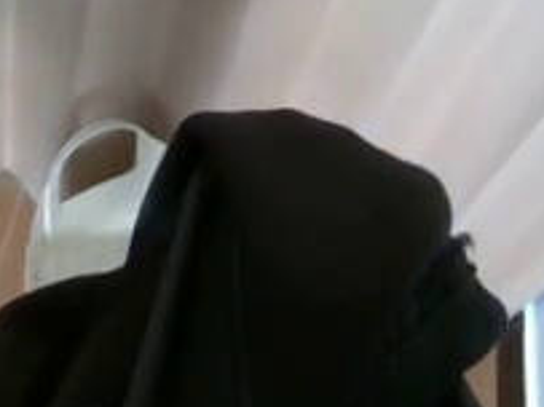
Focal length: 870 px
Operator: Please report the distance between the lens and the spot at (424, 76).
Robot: The image puts the spot at (424, 76) at a depth of 104.7 cm.
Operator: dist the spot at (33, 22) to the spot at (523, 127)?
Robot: Straight-line distance, the spot at (33, 22) to the spot at (523, 127): 63.1 cm.
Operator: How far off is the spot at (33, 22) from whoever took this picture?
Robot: From the viewpoint of this photo, the spot at (33, 22) is 109.9 cm away.
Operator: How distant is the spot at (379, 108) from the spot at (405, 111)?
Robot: The distance from the spot at (405, 111) to the spot at (379, 108) is 3.3 cm.
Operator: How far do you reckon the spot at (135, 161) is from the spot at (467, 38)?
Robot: The distance from the spot at (135, 161) to the spot at (467, 38) is 44.7 cm.
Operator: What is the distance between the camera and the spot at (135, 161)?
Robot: The spot at (135, 161) appears at a camera distance of 114.6 cm.
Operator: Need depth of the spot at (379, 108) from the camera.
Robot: In camera coordinates, the spot at (379, 108) has a depth of 111.1 cm.
